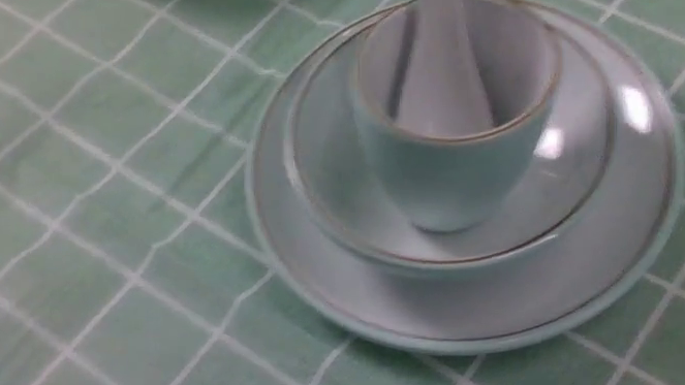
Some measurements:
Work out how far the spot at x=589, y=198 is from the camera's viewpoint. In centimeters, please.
34.6
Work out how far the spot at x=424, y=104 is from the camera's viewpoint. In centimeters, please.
36.0
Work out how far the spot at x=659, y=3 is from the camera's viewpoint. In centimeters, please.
46.0
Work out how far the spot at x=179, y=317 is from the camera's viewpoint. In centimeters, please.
39.3
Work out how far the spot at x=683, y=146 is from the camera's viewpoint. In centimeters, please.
39.3
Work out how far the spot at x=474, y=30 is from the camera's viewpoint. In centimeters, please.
35.4
